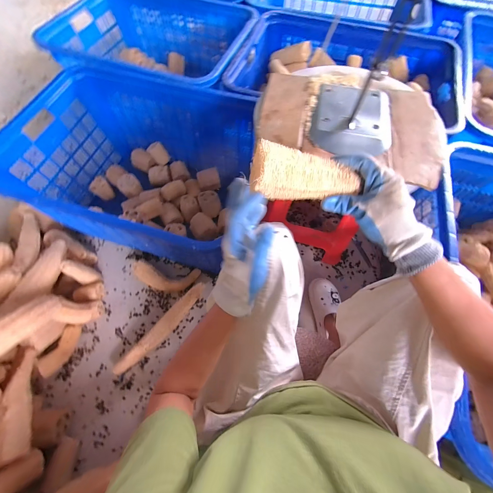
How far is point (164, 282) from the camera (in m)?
0.84
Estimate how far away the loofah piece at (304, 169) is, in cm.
30.6
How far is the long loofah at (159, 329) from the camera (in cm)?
79.6
